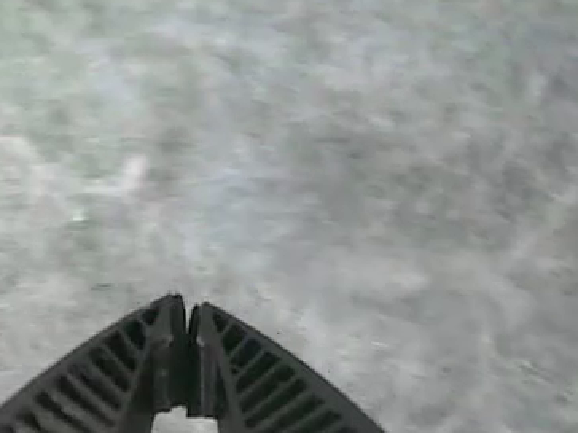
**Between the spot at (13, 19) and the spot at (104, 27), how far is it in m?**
about 0.022 m

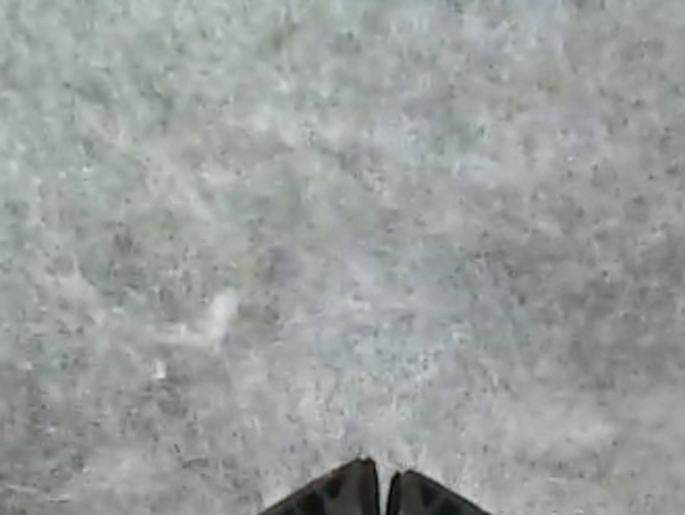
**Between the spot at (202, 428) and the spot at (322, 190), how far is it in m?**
about 0.050 m

